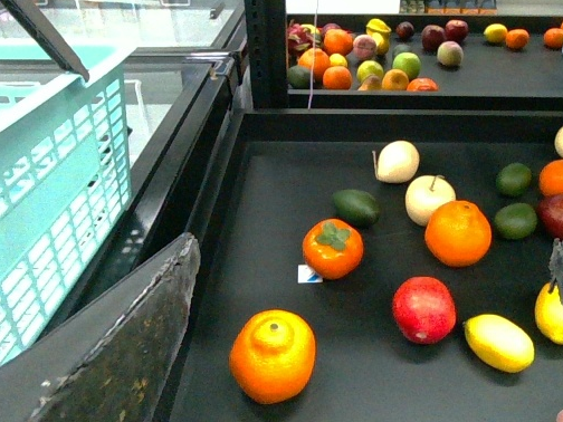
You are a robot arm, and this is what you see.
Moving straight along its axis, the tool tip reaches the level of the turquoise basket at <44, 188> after 22.4 cm.
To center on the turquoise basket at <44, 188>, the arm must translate left.
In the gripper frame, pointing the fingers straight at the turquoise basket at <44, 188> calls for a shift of 24.6 cm to the left and 13.2 cm down.
